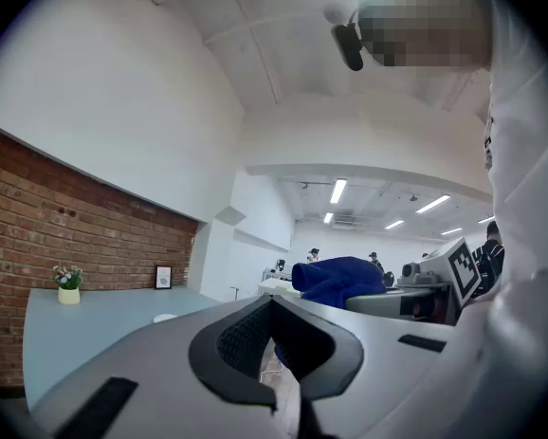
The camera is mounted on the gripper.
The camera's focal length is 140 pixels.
> which is nearer, the point at (294, 133) or the point at (350, 236)
The point at (294, 133).
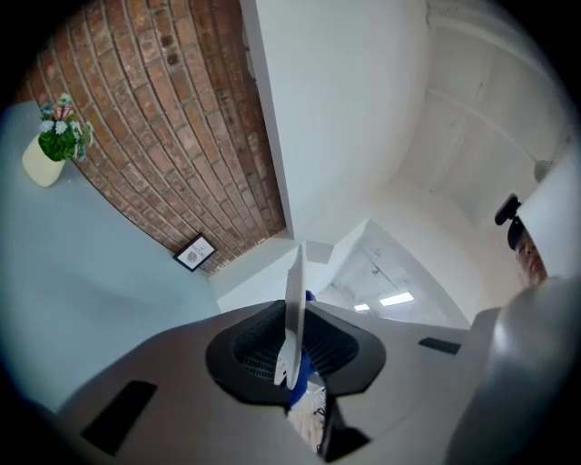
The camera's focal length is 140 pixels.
> which is nearer, the point at (235, 153) or the point at (383, 337)
The point at (383, 337).
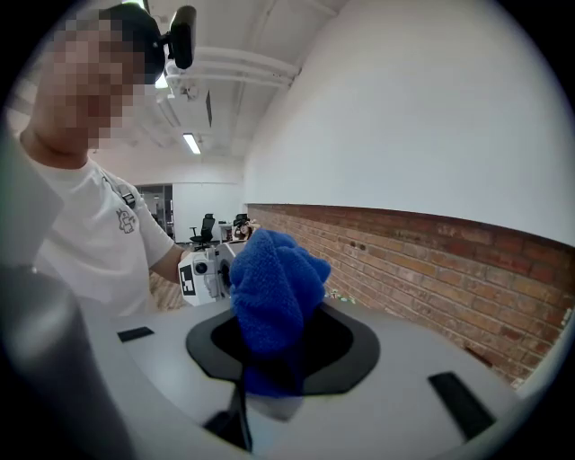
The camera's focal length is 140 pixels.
> which is nearer, the office chair at (207, 226) or the bunched blue cloth at (274, 288)
The bunched blue cloth.
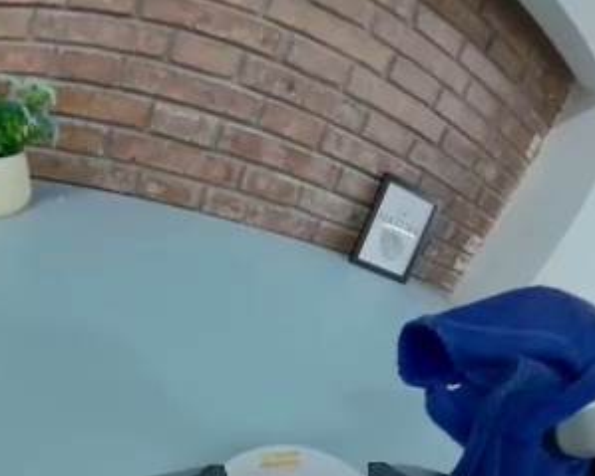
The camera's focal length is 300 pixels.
> which is nearer, the point at (448, 283) or the point at (351, 369)
The point at (351, 369).
